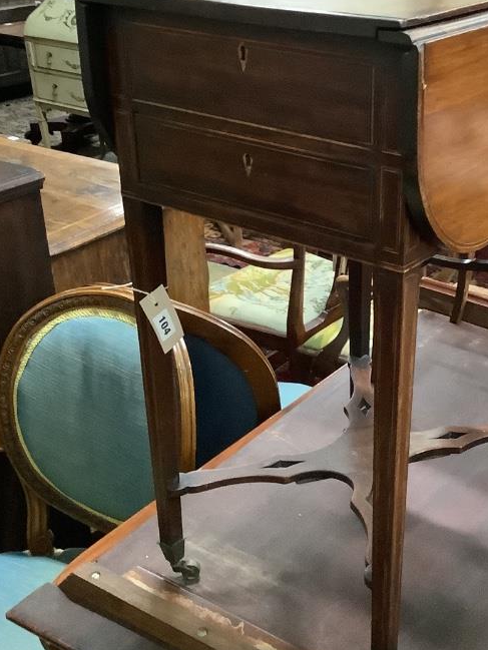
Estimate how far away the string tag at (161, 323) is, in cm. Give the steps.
Endpoints: (148, 293), (175, 348)
Real span ≈ 7.1 cm
Apparent span = sqrt((175 - 148)^2 + (348 - 293)^2) = 61 px
Focal length ≈ 860 px
Distance = focal length * real span / apparent span = 860 * 7.1 / 61 = 100.1 cm
